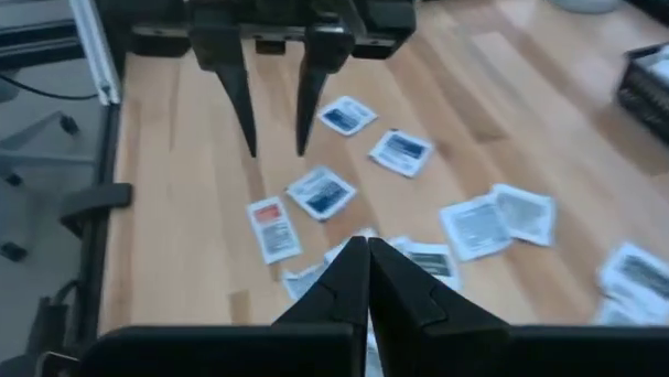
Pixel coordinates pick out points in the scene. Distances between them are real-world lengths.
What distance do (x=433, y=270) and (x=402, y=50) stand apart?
1.023 feet

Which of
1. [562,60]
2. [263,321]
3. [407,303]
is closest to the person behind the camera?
[407,303]

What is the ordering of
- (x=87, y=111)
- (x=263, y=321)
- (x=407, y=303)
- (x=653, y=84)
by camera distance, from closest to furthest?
(x=407, y=303), (x=263, y=321), (x=653, y=84), (x=87, y=111)

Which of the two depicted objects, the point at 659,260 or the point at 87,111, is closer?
the point at 659,260

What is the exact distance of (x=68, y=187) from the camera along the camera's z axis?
1.37 metres

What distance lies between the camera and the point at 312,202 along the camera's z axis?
1.081 ft

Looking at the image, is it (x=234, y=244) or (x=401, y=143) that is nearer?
(x=234, y=244)

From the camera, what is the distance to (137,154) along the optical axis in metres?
0.37

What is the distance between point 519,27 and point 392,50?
0.34 meters

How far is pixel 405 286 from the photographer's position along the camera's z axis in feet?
0.24

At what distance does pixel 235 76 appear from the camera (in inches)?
8.57

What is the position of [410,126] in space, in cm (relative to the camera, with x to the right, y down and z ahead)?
(8.2, -6.7, 38.5)

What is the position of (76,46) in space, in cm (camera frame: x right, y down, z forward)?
(-32.9, -18.1, 45.3)

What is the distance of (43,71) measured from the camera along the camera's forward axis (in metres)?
1.74

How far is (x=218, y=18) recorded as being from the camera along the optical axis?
0.21 meters

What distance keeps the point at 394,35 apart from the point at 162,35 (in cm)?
14.7

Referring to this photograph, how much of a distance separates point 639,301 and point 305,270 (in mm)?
253

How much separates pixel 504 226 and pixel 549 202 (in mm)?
54

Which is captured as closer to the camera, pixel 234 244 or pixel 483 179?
pixel 234 244

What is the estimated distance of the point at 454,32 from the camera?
1.608 feet

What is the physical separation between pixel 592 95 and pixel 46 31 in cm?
68.5

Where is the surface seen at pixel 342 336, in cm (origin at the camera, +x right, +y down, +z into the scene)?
(0.1, 1.5, 3.5)

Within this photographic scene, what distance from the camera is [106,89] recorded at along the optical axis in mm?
412
